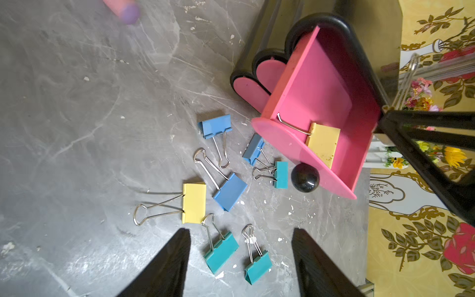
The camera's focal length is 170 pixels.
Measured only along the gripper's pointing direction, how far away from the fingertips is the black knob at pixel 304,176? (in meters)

Moving straight along its axis, the tool tip reaches the level of the black knob at pixel 304,176 after 0.083 meters.

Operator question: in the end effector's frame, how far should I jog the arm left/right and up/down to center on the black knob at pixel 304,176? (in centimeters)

Aligning the claw with the black knob at pixel 304,176 in the gripper frame takes 7.1 centimeters right and 2.2 centimeters down.

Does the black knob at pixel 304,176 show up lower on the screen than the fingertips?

No.

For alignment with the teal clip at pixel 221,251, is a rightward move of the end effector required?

no

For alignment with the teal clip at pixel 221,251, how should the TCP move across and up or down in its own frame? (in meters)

To line the gripper up with the teal clip at pixel 221,251 in its own frame, it should move 0.025 meters left and 0.158 meters down.

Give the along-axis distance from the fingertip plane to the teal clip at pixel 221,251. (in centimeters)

The forward distance from the fingertips along the gripper's pointing direction to the teal clip at pixel 221,251 is 9.1 centimeters.

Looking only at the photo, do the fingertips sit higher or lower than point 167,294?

In the photo, the fingertips appear higher than point 167,294.

